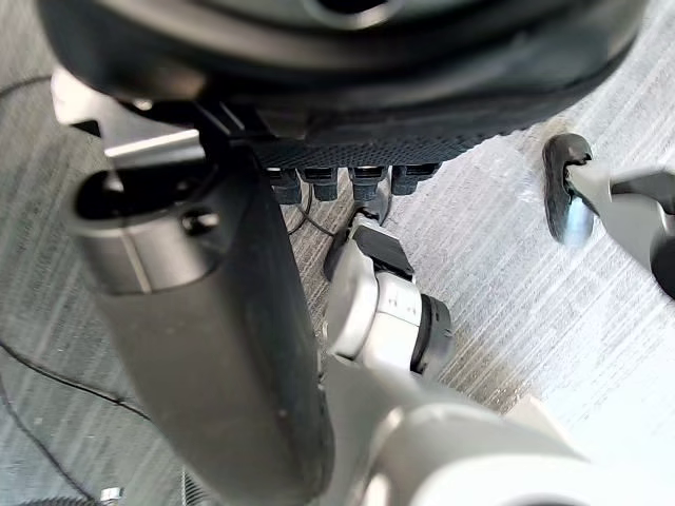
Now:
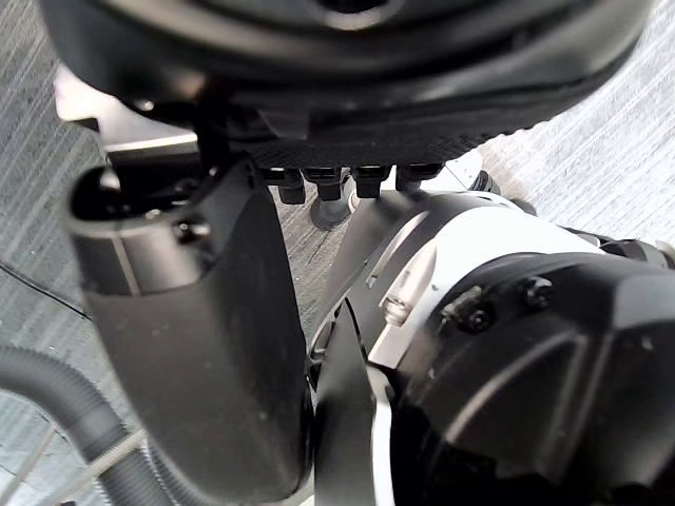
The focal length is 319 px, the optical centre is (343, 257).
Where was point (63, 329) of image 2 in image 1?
[99, 417]
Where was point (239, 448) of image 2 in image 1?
on the gripper
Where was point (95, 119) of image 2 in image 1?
on the gripper
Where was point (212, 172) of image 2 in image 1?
on the gripper
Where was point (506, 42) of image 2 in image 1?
on the gripper
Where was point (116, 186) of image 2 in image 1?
on the gripper
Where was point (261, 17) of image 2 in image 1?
on the gripper
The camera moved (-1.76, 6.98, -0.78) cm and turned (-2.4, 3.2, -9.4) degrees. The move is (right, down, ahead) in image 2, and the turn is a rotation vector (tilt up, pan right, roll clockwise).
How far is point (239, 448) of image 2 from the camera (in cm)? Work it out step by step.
Match in image 1: it moves with the camera, so can't triangulate
Depth by eye: about 5.8 cm
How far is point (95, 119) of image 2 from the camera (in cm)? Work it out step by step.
Match in image 1: it moves with the camera, so can't triangulate
Depth by eye: about 4.7 cm
